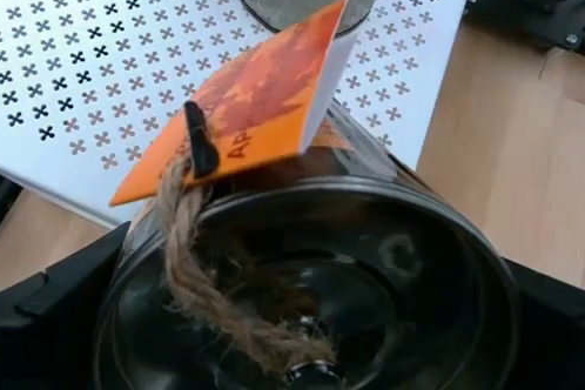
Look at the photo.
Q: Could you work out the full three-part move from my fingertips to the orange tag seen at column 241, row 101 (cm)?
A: left by 1.1 centimetres, then up by 4.1 centimetres, then back by 0.9 centimetres
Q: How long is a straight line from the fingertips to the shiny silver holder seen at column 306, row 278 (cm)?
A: about 3.4 centimetres
